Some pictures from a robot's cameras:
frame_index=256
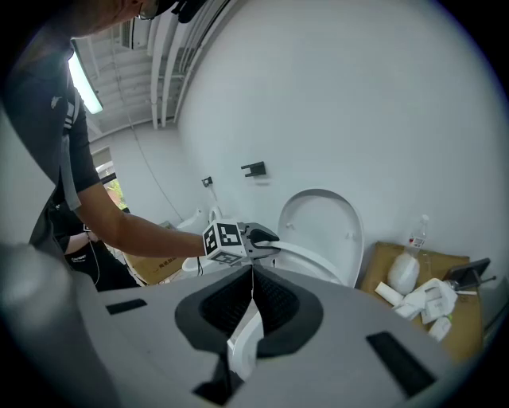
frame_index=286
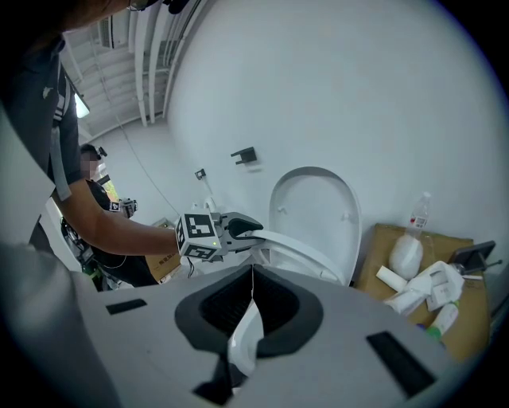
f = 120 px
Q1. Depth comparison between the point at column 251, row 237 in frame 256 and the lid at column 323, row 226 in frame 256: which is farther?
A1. The lid at column 323, row 226 in frame 256

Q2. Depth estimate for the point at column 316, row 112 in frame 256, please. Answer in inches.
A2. 17.5 in

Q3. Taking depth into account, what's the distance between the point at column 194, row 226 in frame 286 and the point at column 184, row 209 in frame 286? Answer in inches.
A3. 103.1 in

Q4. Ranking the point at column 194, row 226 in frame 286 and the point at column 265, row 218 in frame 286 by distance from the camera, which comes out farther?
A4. The point at column 265, row 218 in frame 286

